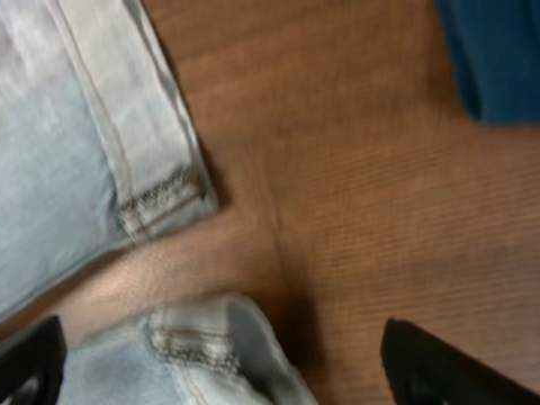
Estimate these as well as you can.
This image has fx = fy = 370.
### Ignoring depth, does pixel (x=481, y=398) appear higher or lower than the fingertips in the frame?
lower

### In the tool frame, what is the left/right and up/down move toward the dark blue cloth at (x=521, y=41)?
right 8.4 cm, up 7.0 cm

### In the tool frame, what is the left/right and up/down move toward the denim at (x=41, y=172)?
left 8.7 cm, up 1.4 cm

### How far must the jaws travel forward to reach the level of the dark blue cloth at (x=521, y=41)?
around 4.4 cm

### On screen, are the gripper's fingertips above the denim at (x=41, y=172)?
no

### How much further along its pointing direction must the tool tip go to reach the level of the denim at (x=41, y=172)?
around 8.4 cm

